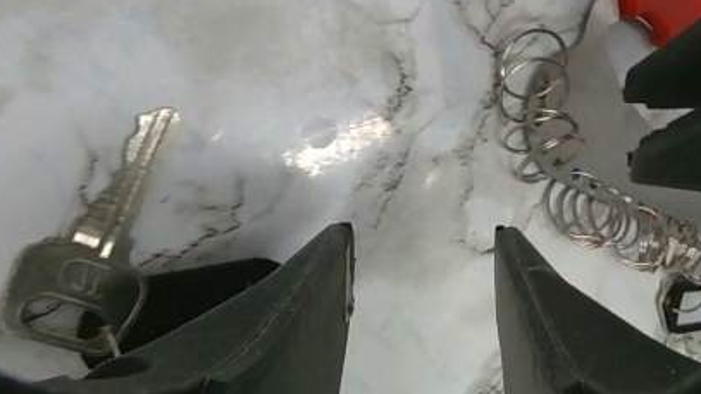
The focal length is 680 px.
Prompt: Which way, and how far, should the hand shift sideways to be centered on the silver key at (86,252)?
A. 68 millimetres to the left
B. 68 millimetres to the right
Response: A. 68 millimetres to the left

